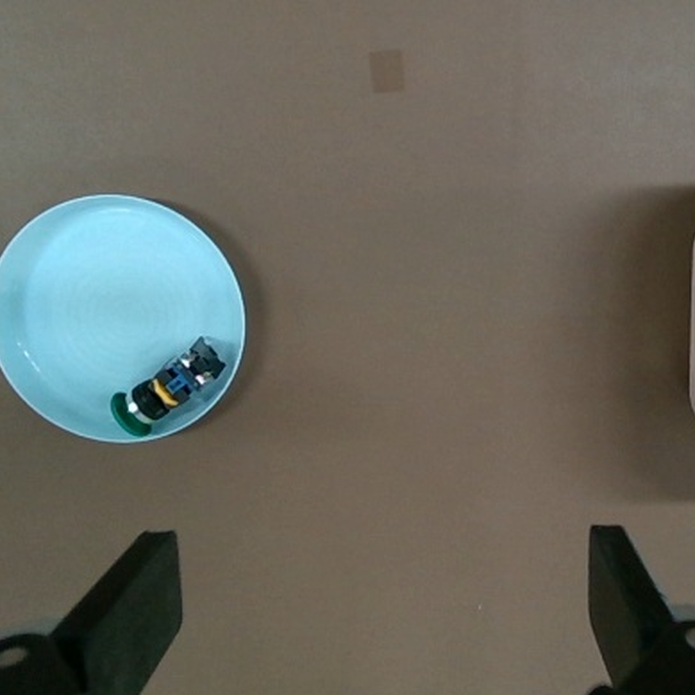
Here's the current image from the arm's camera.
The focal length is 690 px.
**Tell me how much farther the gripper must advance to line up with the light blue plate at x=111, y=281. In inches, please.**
Still 13.9 in.

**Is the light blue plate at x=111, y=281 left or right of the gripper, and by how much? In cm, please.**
23.0 cm left.

